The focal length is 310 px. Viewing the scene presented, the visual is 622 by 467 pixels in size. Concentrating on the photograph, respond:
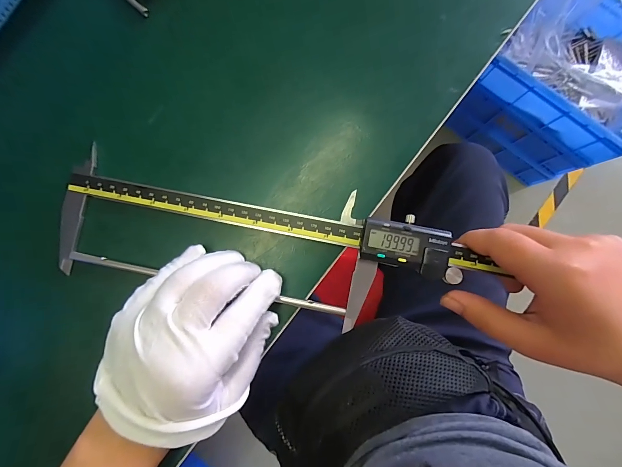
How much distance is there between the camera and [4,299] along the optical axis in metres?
0.236

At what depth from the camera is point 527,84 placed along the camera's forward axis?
65.2 centimetres

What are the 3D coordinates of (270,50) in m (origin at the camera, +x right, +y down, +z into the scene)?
(-0.067, -0.305, 0.510)

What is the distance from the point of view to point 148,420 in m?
0.165

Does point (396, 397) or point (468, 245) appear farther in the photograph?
point (396, 397)

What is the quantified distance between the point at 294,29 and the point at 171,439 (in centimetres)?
56.9

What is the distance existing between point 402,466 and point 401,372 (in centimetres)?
7.4

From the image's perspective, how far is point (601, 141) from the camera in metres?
0.653

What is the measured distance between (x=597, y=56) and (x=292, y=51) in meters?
0.699

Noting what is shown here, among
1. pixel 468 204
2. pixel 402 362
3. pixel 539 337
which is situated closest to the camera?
pixel 539 337

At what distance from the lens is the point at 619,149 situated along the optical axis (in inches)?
25.08

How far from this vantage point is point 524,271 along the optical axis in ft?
0.578

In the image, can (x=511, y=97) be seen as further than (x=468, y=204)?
Yes

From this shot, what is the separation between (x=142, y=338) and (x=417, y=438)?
25.1cm

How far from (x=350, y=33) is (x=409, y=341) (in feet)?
1.645

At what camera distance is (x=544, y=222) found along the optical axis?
92.6cm

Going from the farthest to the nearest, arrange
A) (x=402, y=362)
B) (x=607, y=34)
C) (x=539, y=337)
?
(x=607, y=34)
(x=402, y=362)
(x=539, y=337)

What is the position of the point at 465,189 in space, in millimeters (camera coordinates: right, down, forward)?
(225, -64, 445)

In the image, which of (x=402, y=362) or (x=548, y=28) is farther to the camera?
(x=548, y=28)

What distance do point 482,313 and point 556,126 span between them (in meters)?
0.744

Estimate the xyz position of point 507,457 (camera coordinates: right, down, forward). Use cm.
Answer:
(16.7, 19.0, 26.0)

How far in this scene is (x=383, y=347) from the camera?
31.9 centimetres

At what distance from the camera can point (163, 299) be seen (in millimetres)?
170
